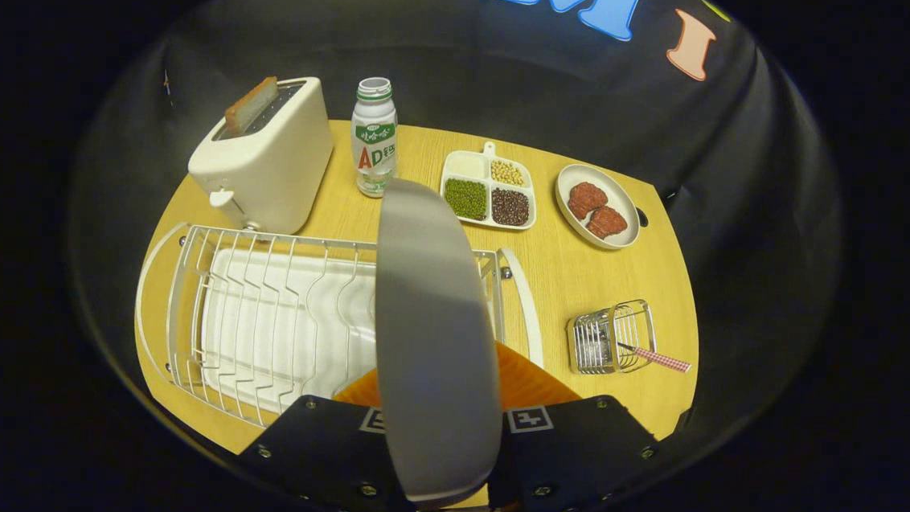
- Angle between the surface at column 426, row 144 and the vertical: 90°
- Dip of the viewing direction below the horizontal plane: 64°
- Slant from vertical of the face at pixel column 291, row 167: 1°
